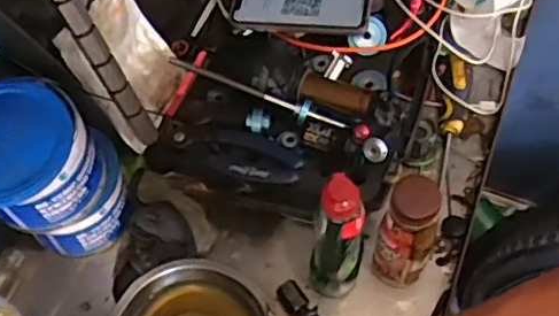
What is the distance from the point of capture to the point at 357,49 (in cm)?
68.9

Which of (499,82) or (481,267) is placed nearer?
(499,82)

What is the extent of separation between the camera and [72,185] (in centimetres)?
53.9

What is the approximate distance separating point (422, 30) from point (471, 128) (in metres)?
0.124

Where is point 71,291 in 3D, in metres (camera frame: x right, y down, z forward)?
(-0.201, 0.129, 0.638)

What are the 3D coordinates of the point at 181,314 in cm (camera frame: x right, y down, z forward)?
(-9.1, 14.7, 61.6)

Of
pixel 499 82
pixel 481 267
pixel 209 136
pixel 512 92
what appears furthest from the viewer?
pixel 481 267

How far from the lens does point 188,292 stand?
622 millimetres

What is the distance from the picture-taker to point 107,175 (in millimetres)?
594

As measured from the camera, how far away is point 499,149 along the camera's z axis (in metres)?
1.155

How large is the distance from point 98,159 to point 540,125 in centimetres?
76.9

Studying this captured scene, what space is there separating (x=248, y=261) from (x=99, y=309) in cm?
15.0

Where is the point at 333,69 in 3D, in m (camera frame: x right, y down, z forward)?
(0.057, -0.093, 0.678)

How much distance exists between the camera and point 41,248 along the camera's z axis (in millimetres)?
657

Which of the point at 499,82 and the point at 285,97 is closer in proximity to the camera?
the point at 285,97

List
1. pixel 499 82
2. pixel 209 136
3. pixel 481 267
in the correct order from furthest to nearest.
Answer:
1. pixel 481 267
2. pixel 499 82
3. pixel 209 136

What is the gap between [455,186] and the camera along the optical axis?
0.679 meters

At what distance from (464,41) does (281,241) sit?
0.350 m

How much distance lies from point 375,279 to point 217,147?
20.6cm

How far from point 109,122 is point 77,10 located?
139 mm

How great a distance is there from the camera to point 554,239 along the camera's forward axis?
39.96 inches

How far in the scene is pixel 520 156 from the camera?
114.8 centimetres

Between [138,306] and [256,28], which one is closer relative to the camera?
[138,306]
